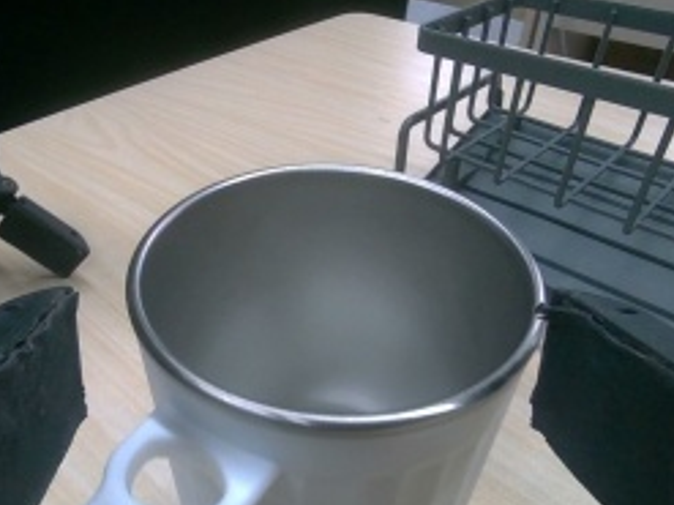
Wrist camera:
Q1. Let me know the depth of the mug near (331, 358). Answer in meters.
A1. Close to 0.183 m.

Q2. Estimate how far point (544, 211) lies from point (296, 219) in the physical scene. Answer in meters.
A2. Around 0.165 m.

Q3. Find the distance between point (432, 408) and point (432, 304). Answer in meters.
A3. Looks like 0.069 m.

